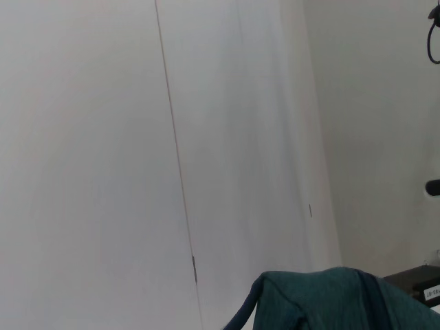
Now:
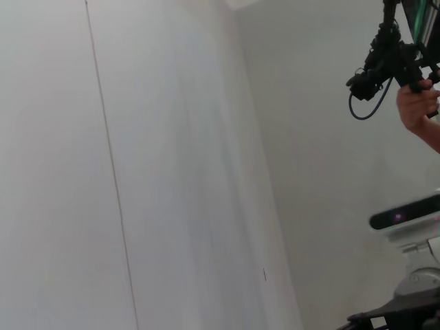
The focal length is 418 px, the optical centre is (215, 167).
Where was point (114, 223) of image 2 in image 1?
[171, 146]
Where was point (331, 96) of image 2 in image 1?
[397, 26]
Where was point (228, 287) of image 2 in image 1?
[277, 220]
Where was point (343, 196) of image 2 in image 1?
[401, 137]
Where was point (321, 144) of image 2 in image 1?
[382, 79]
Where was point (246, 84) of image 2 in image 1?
[303, 10]
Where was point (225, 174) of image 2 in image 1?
[278, 106]
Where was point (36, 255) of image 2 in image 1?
[99, 170]
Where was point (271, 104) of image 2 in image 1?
[330, 33]
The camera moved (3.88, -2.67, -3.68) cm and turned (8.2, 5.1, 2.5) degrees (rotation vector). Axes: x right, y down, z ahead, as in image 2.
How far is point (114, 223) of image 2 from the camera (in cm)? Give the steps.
In image 1: (171, 146)
Lens distortion: small
Corrected for the turn = (171, 146) rotated by (-8.2, -5.1, -2.5) degrees = (133, 209)
Shift in x = 133 - 114 = 19 px
Pixels from centre = 133 - 215 = -82 px
Depth = (focal length * move right - pixels from centre * move ahead) / shift = (418 * 3.88 - (-82) * (-3.68)) / 19 = (1621.84 - 301.76) / 19 = 1320.08 / 19 = 69.5 cm
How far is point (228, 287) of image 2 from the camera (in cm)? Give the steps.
In image 1: (277, 220)
Lens distortion: small
Corrected for the turn = (277, 220) rotated by (-8.2, -5.1, -2.5) degrees = (244, 280)
Shift in x = 244 - 228 = 16 px
Pixels from centre = 244 - 215 = 29 px
Depth = (focal length * move right - pixels from centre * move ahead) / shift = (418 * 3.88 - 29 * (-3.68)) / 16 = (1621.84 - (-106.72)) / 16 = 1728.56 / 16 = 108.0 cm
